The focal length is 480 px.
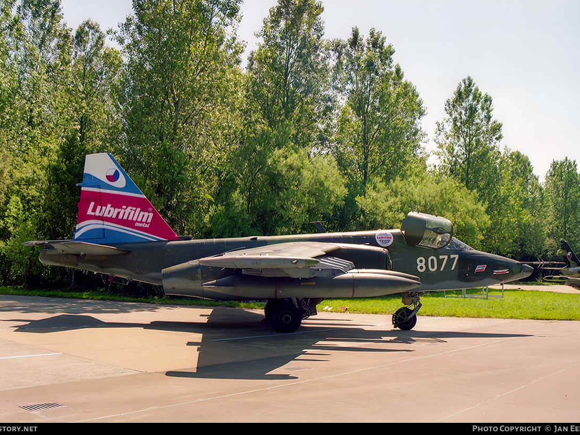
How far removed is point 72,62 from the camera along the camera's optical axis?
144 ft

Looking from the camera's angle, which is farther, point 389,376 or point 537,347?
point 537,347

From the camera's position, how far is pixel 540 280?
52.0 m

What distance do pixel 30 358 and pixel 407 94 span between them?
35.6 meters

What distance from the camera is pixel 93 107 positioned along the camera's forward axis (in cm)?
2461

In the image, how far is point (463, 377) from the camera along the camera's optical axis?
7.49 m

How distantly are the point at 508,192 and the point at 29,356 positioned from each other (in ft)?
144

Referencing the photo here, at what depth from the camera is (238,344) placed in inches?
432

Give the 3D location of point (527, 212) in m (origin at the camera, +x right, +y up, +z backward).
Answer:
(27.15, 0.61, -54.80)

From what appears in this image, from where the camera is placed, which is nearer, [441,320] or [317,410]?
[317,410]

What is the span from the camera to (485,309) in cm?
1861

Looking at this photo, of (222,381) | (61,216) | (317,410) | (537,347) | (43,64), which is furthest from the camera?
(43,64)

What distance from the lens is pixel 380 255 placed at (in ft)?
44.3

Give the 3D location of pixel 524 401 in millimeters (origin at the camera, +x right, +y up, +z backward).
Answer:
(2886, -2267, -5904)

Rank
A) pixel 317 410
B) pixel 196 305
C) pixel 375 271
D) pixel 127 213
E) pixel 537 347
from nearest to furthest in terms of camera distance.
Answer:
pixel 317 410, pixel 537 347, pixel 375 271, pixel 127 213, pixel 196 305

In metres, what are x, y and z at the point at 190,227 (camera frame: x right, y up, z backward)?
(-4.92, -0.49, -23.55)

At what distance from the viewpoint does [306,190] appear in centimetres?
2569

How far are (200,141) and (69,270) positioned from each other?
31.7 ft

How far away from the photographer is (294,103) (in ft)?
103

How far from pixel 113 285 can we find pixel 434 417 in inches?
847

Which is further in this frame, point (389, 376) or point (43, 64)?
point (43, 64)

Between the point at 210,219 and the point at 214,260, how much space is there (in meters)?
12.5

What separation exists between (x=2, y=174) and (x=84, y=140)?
5.66 meters
